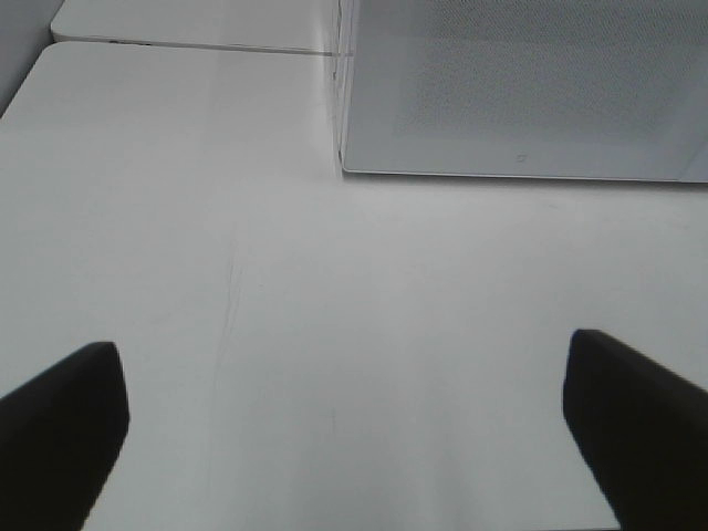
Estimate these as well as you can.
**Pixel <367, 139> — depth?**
Approximately 51 centimetres.

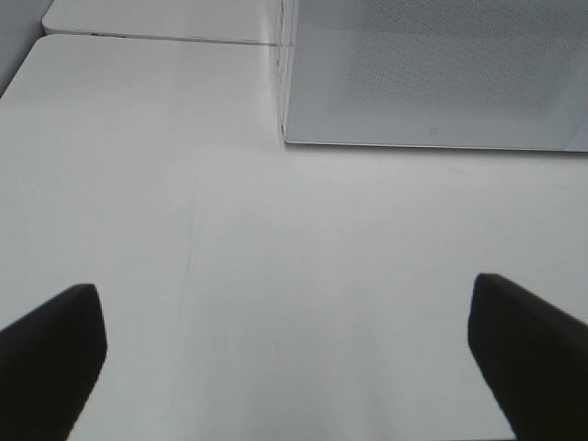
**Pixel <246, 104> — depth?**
Approximately 60 centimetres.

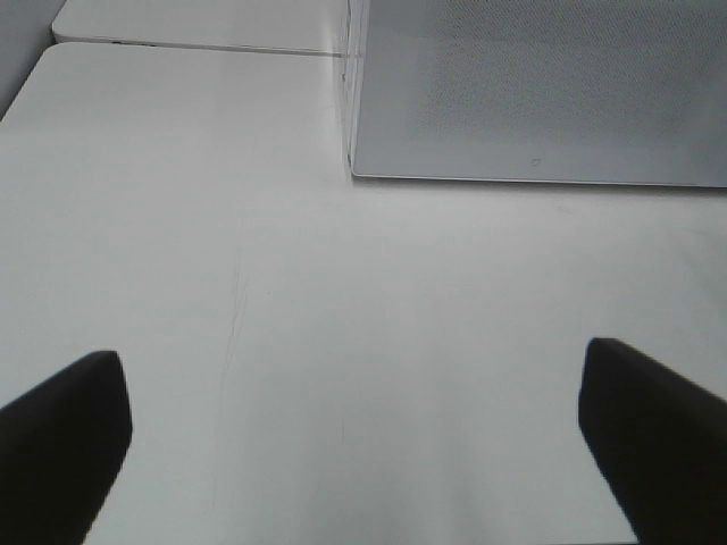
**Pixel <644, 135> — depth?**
Approximately 52 centimetres.

